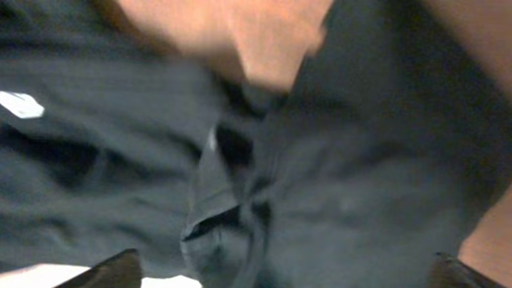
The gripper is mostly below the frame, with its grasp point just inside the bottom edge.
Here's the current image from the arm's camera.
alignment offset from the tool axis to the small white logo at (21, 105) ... Left: 17cm / up: 3cm.
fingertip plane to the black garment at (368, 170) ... 13cm.
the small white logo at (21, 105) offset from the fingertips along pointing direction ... 12cm.
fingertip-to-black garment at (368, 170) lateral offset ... Right: 6cm.
